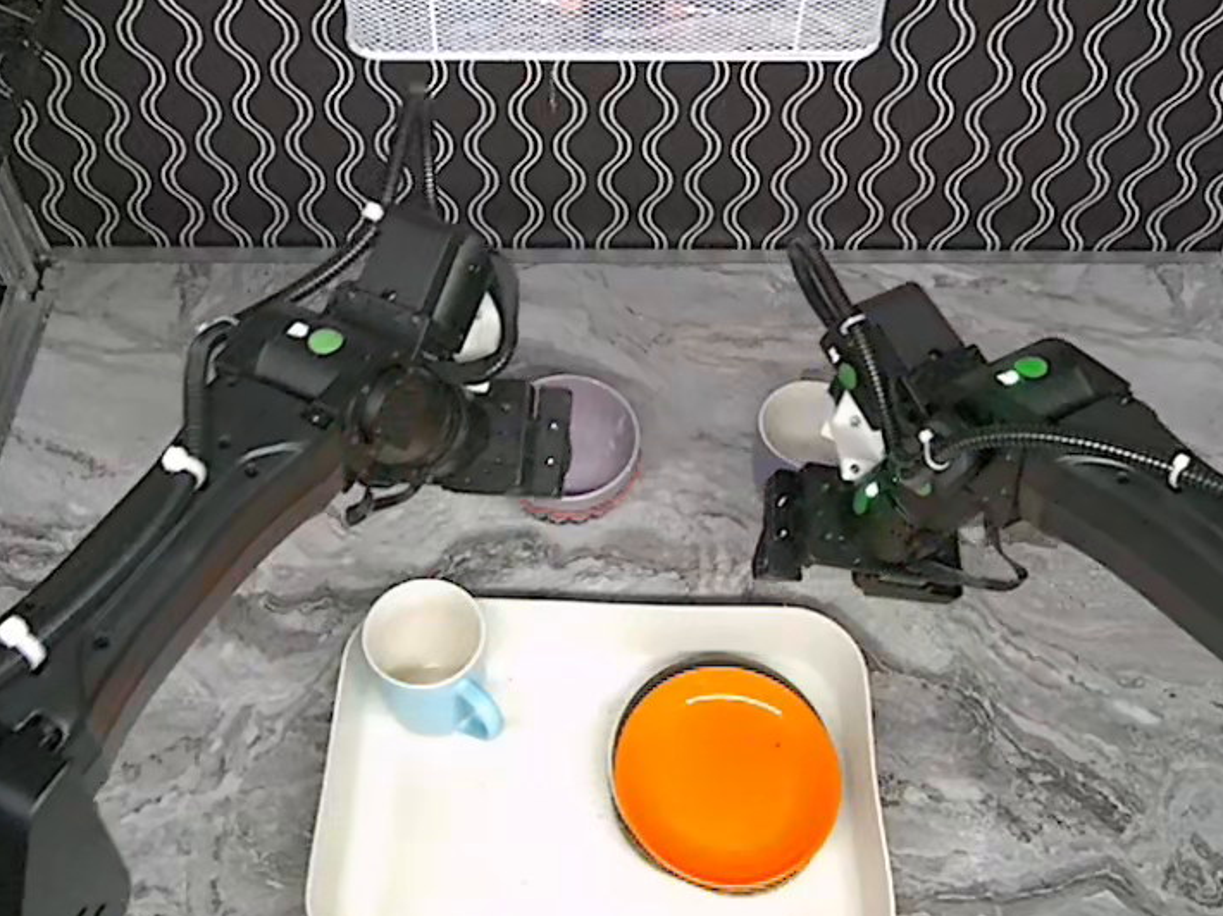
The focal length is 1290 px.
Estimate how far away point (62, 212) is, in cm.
123.3
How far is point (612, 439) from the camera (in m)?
1.014
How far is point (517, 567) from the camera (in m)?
1.016
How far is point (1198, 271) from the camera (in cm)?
122.4
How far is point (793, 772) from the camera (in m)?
0.873
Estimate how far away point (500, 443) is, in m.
0.736
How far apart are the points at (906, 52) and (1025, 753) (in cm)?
58.0
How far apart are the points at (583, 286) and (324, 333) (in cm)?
63.3
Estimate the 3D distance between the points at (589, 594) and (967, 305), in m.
0.464
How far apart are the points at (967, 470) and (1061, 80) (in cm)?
63.8
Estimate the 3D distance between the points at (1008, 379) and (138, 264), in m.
0.883
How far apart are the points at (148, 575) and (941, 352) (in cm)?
41.7
